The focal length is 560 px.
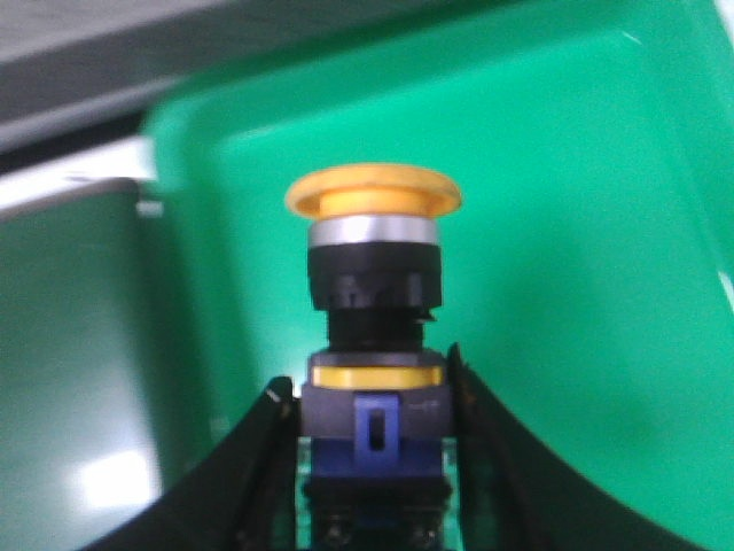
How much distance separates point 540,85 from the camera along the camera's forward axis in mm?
281

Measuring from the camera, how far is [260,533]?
65 mm

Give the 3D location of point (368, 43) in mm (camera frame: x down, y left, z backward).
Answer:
(-98, -2, -254)

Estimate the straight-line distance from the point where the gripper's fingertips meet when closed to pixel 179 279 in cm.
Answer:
13.6

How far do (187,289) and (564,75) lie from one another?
0.21 meters

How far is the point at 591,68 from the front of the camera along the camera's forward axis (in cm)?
28.1

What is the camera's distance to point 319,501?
0.09 metres

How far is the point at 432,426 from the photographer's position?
3.62 inches

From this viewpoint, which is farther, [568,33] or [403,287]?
[568,33]

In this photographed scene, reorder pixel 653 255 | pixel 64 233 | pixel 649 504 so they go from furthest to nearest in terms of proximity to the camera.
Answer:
pixel 653 255, pixel 649 504, pixel 64 233

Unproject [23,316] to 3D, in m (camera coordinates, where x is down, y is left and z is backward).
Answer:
(0.019, 0.119, -0.200)

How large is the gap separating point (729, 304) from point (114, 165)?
289mm

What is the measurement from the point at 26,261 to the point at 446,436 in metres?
0.18

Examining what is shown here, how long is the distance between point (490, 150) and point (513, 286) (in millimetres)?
67

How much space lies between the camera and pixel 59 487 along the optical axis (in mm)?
189

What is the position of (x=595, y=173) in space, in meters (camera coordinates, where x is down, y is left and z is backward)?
(-0.042, -0.111, -0.272)

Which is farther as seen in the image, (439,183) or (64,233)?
(64,233)

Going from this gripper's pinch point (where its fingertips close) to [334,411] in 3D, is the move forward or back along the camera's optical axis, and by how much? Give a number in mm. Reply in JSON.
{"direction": "back", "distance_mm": 23}

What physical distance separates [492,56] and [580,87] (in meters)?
0.05

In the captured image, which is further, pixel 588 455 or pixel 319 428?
pixel 588 455

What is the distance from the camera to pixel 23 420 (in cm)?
19.3

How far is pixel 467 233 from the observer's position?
10.50 inches

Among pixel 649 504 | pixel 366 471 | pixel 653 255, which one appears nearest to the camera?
pixel 366 471

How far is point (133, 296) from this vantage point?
20.1 centimetres

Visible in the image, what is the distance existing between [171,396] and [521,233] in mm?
168

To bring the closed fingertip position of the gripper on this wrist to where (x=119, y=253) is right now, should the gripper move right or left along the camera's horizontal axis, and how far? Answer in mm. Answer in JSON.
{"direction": "left", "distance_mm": 90}

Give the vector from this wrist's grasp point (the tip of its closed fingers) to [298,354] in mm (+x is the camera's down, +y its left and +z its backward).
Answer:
(10, 33, -142)
